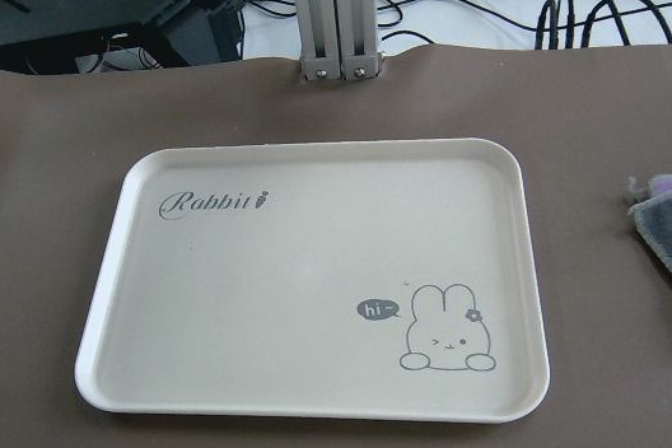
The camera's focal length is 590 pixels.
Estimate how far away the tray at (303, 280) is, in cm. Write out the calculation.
Actual span ≈ 30.8 cm
Edges: (98, 280), (535, 280)
Span in pixels = 535 - 98 = 437 px
Depth = focal length × actual span / span in pixels = 590 × 30.8 / 437 = 41.6 cm
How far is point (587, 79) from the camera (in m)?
0.479
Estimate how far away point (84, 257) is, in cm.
45.8
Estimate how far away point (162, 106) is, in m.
0.527
